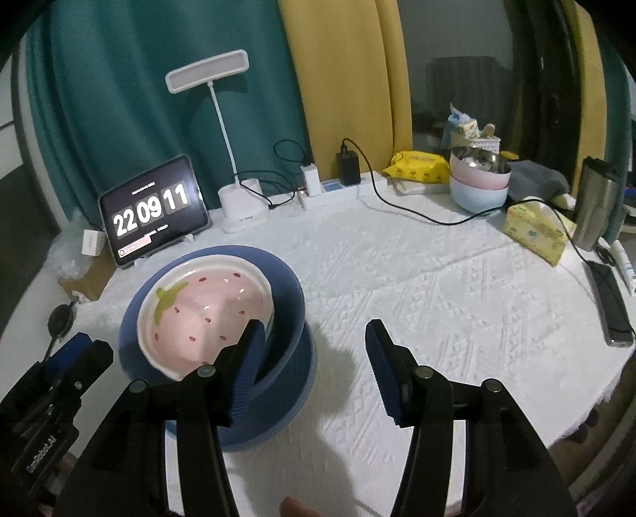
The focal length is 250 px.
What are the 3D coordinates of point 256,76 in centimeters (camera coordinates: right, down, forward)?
(-11.7, -36.3, 37.7)

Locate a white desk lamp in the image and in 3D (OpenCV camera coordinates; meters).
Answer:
(239, 203), at (-0.153, -0.113, 0.468)

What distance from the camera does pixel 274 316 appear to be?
179 mm

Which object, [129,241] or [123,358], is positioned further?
[129,241]

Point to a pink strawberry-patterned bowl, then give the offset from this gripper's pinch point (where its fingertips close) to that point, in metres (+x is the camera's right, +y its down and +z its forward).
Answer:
(207, 306), offset (-0.107, 0.010, 0.092)

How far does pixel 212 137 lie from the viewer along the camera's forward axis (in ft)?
1.416

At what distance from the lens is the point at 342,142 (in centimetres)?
43.0

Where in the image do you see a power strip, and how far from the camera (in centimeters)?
(342, 187), 47.8 centimeters

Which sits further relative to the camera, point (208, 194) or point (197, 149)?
point (208, 194)

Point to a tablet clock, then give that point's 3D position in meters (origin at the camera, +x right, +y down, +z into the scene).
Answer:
(153, 211), at (-0.339, -0.101, 0.427)

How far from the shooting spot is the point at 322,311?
279 millimetres

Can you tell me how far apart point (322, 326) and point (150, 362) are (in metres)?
0.180

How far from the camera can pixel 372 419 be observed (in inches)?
6.80

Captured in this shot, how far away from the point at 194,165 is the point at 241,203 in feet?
0.542

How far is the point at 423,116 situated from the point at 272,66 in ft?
1.781

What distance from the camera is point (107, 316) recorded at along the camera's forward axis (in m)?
0.312

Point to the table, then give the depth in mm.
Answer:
(437, 286), 270 mm

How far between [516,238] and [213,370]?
421mm

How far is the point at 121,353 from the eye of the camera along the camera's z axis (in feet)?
0.468

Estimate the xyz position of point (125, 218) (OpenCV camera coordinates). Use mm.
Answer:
(-405, -88, 402)

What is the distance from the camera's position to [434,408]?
0.057m

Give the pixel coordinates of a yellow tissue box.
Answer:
(537, 235)

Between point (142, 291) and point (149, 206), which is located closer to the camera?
point (142, 291)
